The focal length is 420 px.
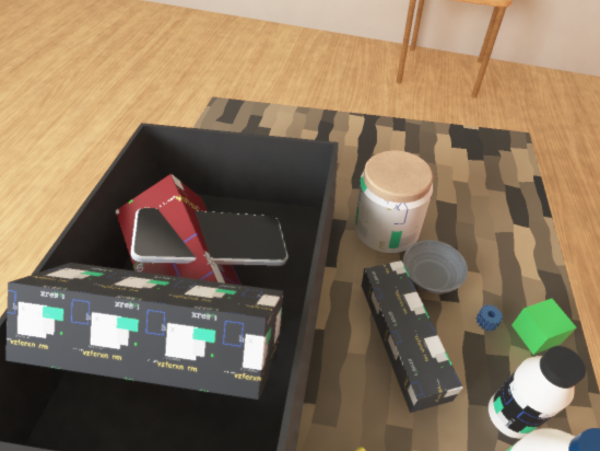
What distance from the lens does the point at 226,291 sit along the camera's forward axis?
0.367m

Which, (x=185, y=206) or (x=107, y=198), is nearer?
(x=185, y=206)

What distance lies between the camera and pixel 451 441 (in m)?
0.407

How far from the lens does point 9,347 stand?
34.6 cm

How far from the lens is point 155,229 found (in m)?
0.446

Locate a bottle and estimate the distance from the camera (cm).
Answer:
(537, 391), 34.4 cm

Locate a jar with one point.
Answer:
[392, 200]

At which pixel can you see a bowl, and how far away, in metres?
[435, 266], 0.538 metres

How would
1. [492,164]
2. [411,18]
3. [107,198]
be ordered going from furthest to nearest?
[411,18] → [492,164] → [107,198]

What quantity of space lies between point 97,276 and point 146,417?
157 millimetres

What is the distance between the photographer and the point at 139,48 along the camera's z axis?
2401 mm

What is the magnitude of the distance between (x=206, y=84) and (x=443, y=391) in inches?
80.29

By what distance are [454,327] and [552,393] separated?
0.498 feet

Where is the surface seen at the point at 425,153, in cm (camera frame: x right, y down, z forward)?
(21.1, -12.0, 69.5)

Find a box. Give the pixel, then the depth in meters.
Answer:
[409, 337], 0.437 meters

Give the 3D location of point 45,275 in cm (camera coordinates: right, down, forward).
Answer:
(-21.4, 4.2, 36.5)

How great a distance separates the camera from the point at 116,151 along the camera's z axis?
1.794 m

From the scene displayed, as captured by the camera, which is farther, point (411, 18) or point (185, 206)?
point (411, 18)

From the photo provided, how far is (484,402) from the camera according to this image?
43.0 cm

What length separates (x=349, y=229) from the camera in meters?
0.588

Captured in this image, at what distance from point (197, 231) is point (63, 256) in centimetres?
13.2
